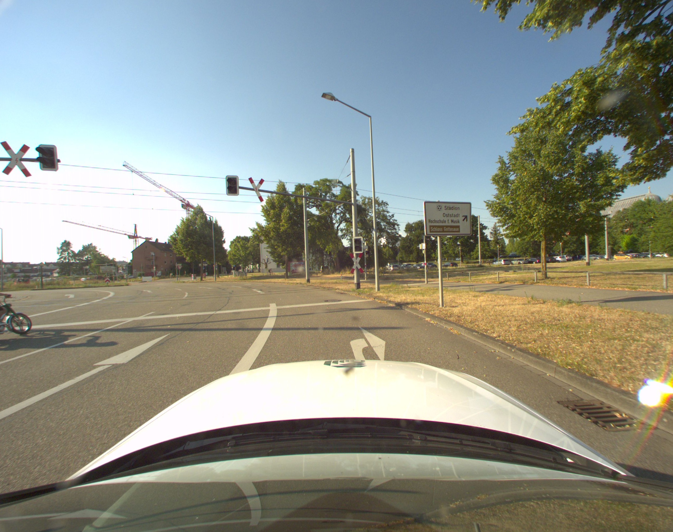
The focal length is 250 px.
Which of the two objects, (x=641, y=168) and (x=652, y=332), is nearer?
(x=652, y=332)

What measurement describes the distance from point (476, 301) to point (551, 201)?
10.7 m

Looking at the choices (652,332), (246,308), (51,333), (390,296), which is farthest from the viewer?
(390,296)

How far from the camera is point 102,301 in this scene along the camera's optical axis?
1383cm

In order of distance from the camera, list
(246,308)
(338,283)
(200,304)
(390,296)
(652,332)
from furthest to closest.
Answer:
(338,283) > (200,304) > (390,296) > (246,308) > (652,332)

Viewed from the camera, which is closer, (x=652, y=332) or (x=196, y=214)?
(x=652, y=332)

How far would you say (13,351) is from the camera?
200 inches

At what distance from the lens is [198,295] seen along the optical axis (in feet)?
52.8

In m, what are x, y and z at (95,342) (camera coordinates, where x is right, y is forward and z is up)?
(-5.48, 5.61, -1.72)

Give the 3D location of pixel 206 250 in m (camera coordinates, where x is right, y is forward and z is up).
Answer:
(-20.34, 37.91, 2.10)

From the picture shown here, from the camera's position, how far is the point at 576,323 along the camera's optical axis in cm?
565

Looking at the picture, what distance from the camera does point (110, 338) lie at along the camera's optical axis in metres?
5.96

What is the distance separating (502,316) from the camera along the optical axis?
257 inches

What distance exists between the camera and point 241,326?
671cm

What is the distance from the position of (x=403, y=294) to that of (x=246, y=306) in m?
6.93

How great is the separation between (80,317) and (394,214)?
42.4 metres

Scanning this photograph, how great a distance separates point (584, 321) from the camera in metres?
5.78

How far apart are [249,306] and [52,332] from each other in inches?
208

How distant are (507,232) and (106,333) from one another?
19.4 m

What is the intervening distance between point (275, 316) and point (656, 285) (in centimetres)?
1452

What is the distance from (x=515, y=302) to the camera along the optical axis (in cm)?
840

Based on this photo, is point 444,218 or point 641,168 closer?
point 641,168

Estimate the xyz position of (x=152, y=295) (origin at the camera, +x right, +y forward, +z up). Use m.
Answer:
(-12.59, 16.74, -2.05)
